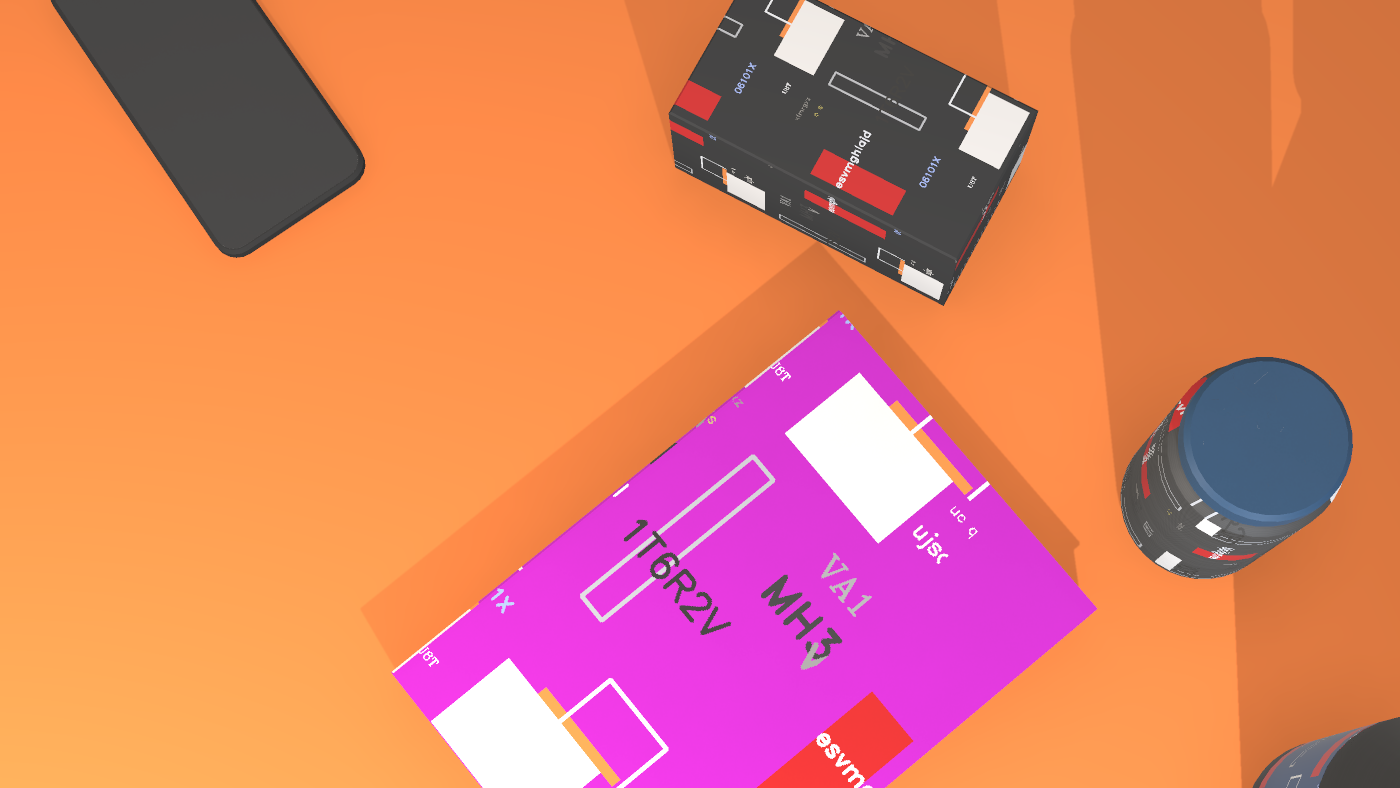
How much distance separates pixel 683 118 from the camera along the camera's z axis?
90.2 cm

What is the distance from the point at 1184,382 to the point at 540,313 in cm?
26.4

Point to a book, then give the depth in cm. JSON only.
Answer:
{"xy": [757, 603], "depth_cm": 90.8}

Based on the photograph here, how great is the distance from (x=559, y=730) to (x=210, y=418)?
7.73 inches

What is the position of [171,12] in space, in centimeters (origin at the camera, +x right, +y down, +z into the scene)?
(-22.2, -16.1, 98.3)

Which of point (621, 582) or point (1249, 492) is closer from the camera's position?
point (1249, 492)

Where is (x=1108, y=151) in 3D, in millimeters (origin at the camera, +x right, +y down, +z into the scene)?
(169, -100, 968)

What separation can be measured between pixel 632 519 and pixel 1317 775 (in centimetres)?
27.7

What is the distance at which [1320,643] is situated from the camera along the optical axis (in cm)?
92.3

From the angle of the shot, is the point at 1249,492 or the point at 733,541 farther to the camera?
the point at 733,541

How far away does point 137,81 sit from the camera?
38.47 inches

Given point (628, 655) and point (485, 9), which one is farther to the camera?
point (485, 9)

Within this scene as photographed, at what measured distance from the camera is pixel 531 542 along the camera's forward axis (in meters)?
0.940

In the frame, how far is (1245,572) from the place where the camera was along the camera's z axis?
92.9cm

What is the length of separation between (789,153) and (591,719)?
23.1cm

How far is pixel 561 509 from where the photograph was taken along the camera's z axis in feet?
3.092

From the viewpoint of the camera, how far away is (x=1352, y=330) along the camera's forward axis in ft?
3.113

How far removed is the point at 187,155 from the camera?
0.970 m
